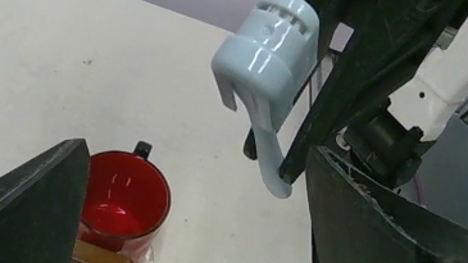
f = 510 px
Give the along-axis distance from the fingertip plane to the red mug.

15.0 centimetres

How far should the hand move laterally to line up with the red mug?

left: 8.0 centimetres

